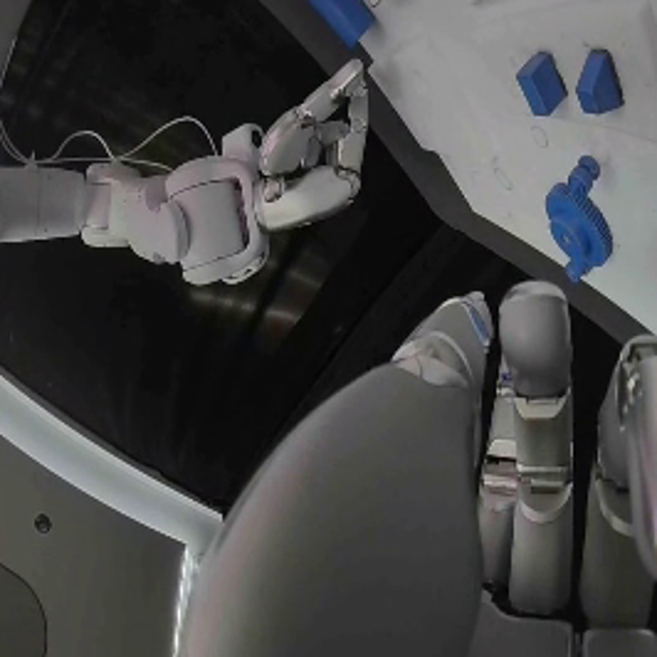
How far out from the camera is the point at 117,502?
1.16 m

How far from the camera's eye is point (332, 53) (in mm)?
468

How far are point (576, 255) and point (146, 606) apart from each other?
4.720ft

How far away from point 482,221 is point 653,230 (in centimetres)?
32.7

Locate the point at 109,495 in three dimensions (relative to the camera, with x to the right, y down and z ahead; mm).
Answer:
(-917, 497, 1166)

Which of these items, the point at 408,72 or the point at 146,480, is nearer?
the point at 408,72

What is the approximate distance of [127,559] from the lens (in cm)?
103.6

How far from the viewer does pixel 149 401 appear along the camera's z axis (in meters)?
1.15

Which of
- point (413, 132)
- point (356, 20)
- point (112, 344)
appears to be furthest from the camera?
point (112, 344)

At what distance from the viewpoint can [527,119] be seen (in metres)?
0.18

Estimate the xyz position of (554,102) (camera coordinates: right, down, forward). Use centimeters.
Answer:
(10.8, -9.8, 13.3)

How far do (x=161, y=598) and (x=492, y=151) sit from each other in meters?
1.43

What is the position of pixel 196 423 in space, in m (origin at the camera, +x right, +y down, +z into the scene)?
(-0.495, 0.265, 1.182)

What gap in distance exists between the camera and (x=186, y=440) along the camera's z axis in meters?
1.23

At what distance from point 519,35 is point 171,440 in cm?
140.0

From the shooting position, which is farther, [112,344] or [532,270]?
[112,344]

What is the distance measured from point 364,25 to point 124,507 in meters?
1.46

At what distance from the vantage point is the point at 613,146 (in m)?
0.13

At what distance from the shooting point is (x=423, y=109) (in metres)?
0.31

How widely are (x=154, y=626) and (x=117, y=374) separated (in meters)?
0.74

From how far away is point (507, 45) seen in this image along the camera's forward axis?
5.85 inches

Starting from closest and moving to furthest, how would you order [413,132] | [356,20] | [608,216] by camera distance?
1. [608,216]
2. [356,20]
3. [413,132]

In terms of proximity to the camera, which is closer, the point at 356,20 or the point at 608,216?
the point at 608,216
